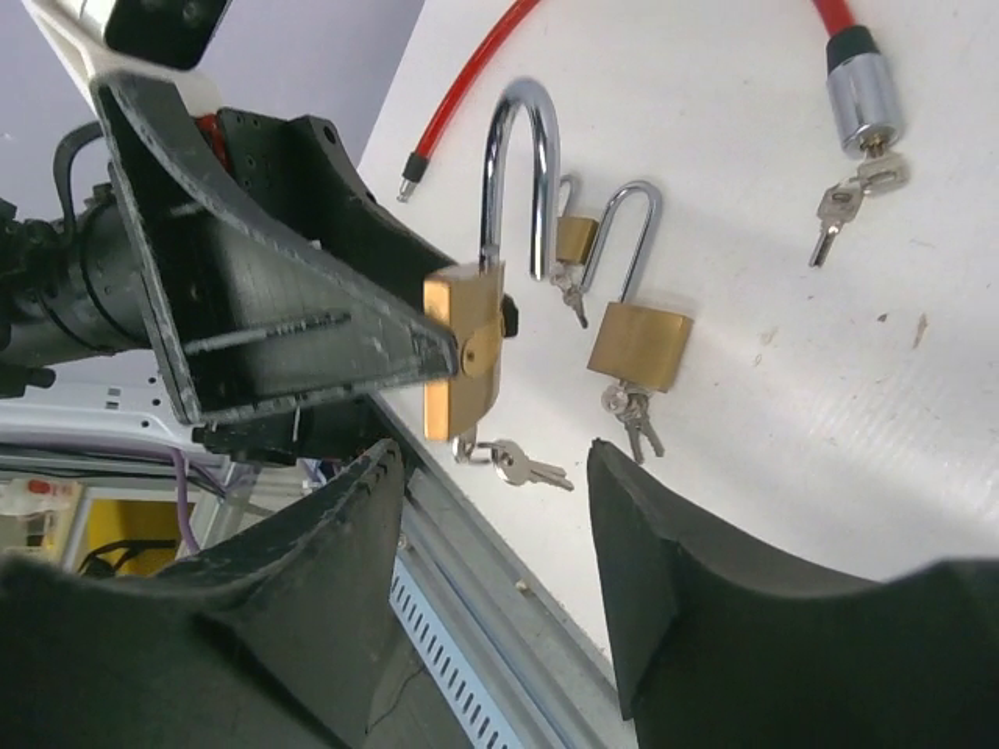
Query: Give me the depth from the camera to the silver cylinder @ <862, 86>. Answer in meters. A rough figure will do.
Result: The camera is 0.28 meters from the silver cylinder @ <862, 86>.
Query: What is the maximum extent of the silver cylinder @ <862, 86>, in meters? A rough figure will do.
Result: Estimated 0.04 meters.
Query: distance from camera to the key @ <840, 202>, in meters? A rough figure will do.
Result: It's roughly 0.30 meters from the lens.
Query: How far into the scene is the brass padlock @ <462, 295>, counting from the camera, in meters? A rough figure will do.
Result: Close to 0.18 meters.
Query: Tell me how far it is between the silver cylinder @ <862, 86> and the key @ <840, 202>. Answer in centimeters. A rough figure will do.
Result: The distance is about 5 centimeters.
